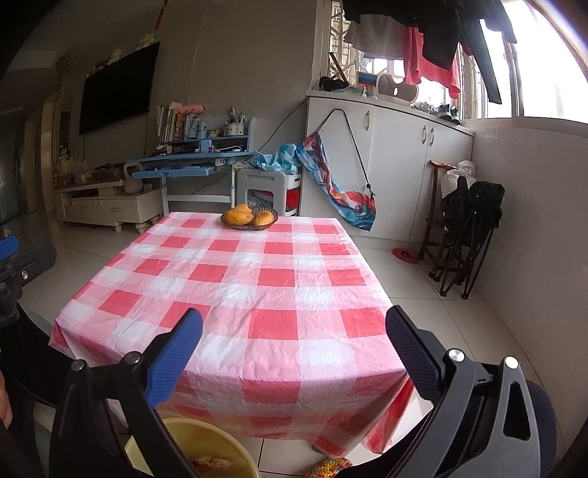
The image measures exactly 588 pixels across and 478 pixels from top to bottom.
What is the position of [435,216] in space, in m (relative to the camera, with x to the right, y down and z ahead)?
(0.952, -0.205, 1.297)

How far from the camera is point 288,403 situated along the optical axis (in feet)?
0.66

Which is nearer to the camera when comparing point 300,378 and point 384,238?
point 300,378

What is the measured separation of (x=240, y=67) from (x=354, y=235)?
148.7cm

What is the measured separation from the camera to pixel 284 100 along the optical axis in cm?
134.3

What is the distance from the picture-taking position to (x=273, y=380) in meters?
0.18

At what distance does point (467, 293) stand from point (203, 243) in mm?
1299

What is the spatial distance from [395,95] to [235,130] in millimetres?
1207

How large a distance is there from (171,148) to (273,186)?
2.913 feet

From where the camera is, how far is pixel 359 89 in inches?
44.34

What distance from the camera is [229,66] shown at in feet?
4.05

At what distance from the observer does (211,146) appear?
3.897 ft

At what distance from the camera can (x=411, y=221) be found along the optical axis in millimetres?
1379

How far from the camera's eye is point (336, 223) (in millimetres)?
599

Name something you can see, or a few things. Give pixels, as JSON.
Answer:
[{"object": "yellow bin", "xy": [199, 447]}]

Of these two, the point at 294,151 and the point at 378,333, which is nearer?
the point at 378,333

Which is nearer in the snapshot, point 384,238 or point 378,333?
point 378,333

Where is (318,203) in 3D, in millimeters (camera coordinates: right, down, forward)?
(152, -270, 1388)
